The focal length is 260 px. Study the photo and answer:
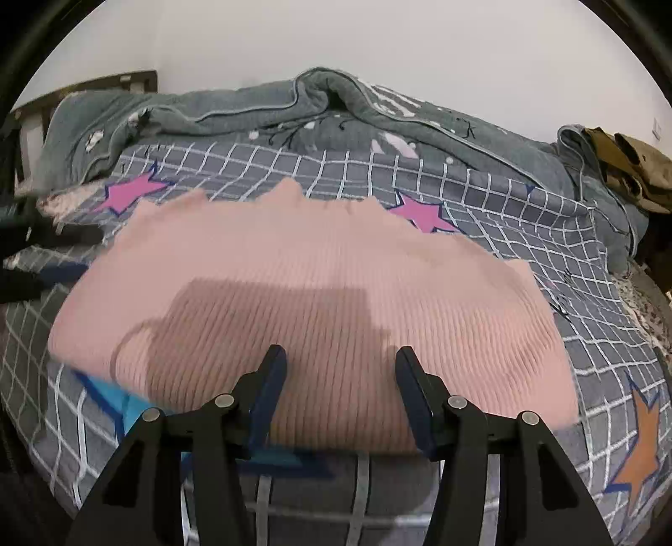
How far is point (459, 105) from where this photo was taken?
60.3cm

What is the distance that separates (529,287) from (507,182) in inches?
12.10

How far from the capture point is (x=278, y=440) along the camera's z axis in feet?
0.32

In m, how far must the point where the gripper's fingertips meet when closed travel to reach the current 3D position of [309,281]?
0.05

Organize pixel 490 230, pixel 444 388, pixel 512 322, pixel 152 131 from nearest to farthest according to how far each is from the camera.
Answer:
1. pixel 444 388
2. pixel 512 322
3. pixel 490 230
4. pixel 152 131

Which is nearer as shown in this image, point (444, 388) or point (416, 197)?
point (444, 388)

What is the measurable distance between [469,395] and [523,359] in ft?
0.14

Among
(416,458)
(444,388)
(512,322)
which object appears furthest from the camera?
(512,322)

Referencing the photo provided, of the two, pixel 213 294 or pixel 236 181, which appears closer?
pixel 213 294

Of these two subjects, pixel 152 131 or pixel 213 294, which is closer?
pixel 213 294

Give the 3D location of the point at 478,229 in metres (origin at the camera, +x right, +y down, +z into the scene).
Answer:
(0.201, -0.084, 0.336)

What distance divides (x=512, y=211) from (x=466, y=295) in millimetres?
365

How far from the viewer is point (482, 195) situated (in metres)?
0.39

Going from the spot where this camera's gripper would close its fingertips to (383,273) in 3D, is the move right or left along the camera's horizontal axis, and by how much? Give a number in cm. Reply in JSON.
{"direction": "right", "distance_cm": 2.7}

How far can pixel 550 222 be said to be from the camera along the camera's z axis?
37.8 cm

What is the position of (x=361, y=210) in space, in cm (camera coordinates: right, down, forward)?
(2.1, -7.8, 25.7)

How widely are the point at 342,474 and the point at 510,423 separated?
75mm

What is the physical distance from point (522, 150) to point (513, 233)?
0.872ft

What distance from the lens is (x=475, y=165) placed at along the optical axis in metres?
0.40

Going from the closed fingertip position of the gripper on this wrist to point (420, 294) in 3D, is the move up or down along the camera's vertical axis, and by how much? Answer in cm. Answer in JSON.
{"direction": "up", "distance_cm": 3.2}

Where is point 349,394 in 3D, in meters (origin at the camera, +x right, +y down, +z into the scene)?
(0.004, 0.048, 0.109)

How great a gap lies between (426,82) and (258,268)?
0.82 m

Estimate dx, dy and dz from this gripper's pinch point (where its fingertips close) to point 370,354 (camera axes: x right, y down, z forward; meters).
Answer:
(0.013, -0.003, -0.005)

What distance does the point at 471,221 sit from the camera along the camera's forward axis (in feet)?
1.15

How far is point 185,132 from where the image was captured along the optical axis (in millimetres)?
388

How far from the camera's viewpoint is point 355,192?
35.6cm

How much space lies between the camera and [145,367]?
9.4 centimetres
